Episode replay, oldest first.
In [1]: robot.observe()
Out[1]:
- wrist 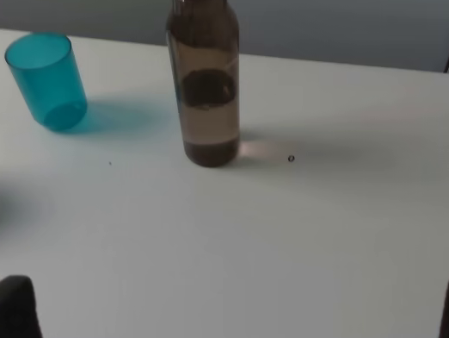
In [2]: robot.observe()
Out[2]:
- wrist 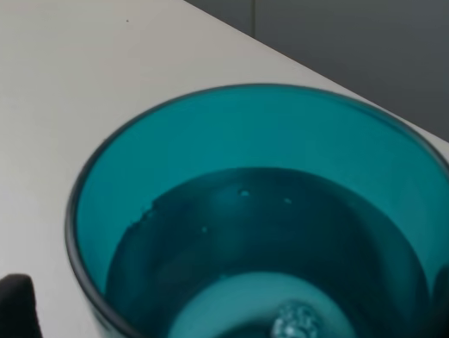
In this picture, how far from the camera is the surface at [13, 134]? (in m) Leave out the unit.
0.276

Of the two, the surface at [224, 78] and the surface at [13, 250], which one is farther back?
surface at [224, 78]

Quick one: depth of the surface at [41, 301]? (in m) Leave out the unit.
0.205

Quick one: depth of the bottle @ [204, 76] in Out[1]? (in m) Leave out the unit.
0.432

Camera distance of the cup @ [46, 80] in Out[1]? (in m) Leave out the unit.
0.514

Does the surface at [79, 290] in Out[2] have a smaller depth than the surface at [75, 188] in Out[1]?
Yes.

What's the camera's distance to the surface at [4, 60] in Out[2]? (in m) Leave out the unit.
0.327

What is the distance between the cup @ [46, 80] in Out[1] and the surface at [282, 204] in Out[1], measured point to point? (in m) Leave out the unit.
0.259

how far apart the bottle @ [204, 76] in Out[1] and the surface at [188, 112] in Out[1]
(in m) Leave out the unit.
0.047

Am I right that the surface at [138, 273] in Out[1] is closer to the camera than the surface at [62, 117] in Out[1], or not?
Yes.

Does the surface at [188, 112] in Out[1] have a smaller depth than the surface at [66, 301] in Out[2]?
No.

